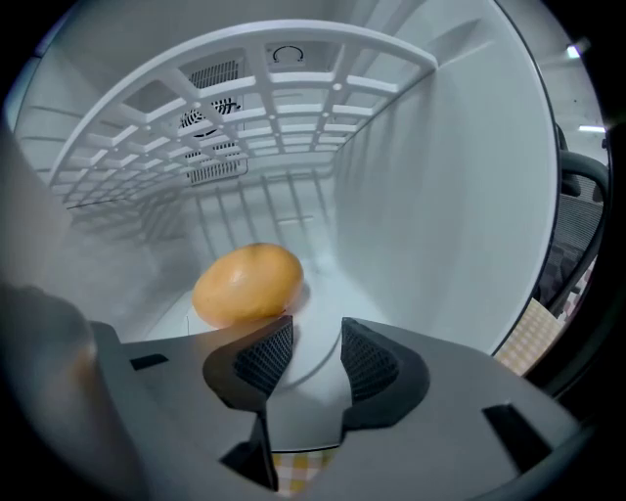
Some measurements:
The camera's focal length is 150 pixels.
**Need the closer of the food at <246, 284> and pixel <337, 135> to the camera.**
the food at <246, 284>

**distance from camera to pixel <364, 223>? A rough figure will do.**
13 cm

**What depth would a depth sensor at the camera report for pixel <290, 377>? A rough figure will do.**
9 cm

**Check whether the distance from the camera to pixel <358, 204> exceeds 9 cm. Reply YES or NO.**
YES

